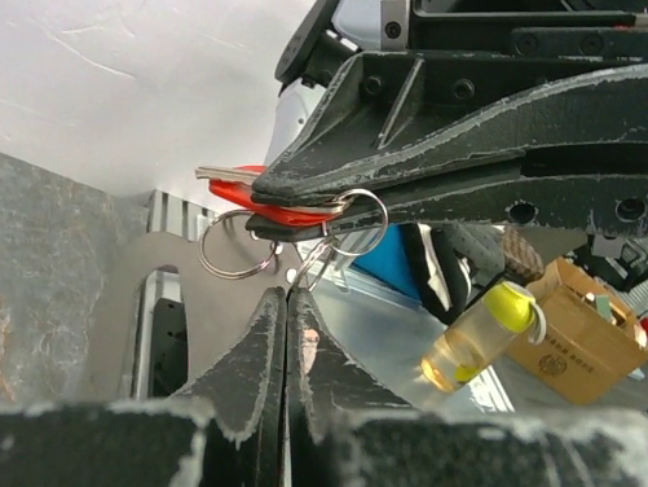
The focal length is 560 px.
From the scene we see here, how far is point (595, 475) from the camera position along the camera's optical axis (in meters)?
0.03

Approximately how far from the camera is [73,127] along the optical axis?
66.2 centimetres

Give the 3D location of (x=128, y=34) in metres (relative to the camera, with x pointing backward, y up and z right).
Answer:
(-0.612, 0.236, -0.221)

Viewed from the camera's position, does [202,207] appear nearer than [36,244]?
No

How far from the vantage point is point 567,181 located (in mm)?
169

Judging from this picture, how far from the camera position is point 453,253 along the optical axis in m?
0.91

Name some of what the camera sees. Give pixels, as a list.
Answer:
- keyring (309,270)

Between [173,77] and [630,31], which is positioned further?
[173,77]

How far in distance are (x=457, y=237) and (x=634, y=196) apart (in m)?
0.75

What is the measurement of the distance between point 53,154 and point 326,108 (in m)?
0.61

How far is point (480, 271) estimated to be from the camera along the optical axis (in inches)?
36.85

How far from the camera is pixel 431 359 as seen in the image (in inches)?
31.32

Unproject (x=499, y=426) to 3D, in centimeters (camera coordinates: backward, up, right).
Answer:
(-3.4, -1.1, 1.0)

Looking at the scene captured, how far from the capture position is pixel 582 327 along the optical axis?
272.9cm

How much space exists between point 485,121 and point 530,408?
109.71 inches

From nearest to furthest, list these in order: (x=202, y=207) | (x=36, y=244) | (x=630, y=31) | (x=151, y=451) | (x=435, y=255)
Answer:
(x=151, y=451), (x=630, y=31), (x=36, y=244), (x=202, y=207), (x=435, y=255)

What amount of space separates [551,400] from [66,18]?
2.83m

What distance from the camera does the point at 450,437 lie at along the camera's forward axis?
0.03 m
